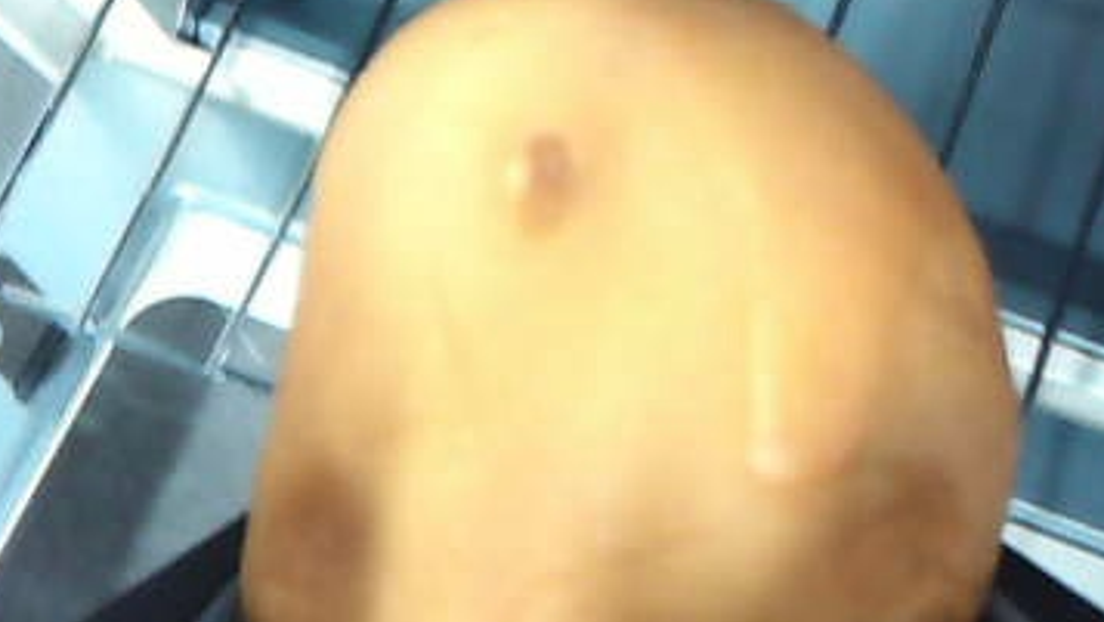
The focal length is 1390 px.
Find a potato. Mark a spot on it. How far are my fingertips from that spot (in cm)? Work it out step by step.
Where the fingertips would meet: at (621, 540), depth ~ 13.4 cm
Potato: at (632, 475), depth ~ 8.5 cm
Ahead = object depth - fingertip depth = 8.5 - 13.4 = -4.9 cm
Right of the fingertips ~ 0.1 cm
Down from the fingertips ~ -1.3 cm
Straight-line distance = sqrt(ahead**2 + right**2 + down**2) = sqrt((-4.9)**2 + 0.1**2 + (-1.3)**2) = 5.1 cm
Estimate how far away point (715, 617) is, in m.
0.087
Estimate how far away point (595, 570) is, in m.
0.086
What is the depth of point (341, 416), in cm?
9.2
